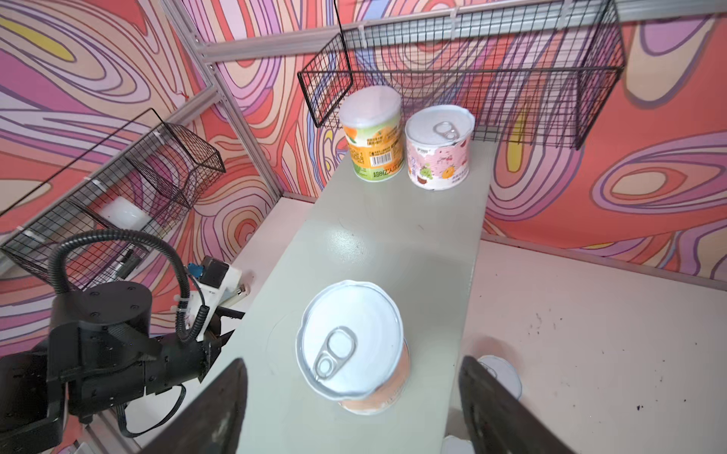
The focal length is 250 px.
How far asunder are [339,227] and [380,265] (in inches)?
2.93

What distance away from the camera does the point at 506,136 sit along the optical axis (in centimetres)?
49.9

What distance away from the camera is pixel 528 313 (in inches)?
20.77

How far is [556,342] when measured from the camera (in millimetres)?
487

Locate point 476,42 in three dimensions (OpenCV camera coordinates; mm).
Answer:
(211, -282, 418)

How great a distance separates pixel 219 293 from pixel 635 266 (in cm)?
80.2

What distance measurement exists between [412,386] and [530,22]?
441 mm

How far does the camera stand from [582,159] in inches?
18.34

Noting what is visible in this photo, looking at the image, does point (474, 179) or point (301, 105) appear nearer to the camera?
point (474, 179)

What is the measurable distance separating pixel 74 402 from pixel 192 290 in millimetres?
132

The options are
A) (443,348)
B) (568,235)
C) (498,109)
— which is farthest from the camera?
(568,235)

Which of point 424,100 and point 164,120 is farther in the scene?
point 164,120

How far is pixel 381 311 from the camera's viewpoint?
0.592ft

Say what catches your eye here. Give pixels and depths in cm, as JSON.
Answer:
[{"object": "orange can", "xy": [354, 345], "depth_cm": 17.0}]

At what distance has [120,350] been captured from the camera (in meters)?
0.24

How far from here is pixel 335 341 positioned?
0.574ft

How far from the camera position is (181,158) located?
665mm

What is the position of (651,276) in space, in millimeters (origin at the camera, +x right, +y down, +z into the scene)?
(614, 95, 516)
